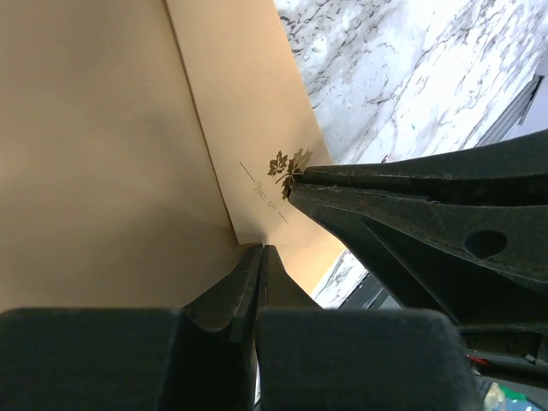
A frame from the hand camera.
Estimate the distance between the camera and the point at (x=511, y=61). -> 36.3 centimeters
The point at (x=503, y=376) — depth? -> 10.8 centimeters
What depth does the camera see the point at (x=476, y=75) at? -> 28.8 centimeters
